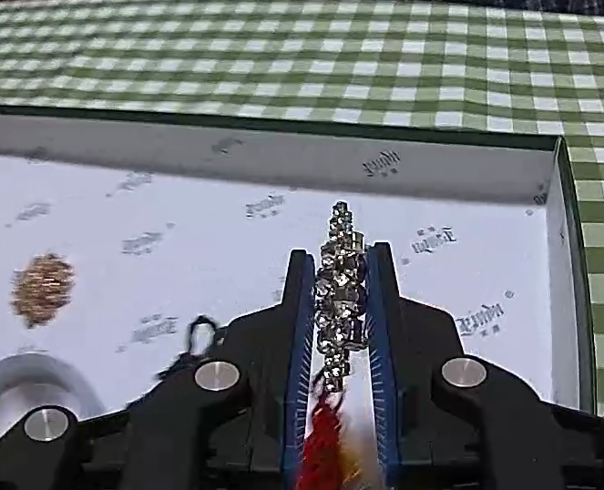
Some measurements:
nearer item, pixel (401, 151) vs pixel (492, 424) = pixel (492, 424)
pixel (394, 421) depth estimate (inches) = 3.0
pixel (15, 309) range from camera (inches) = 9.2
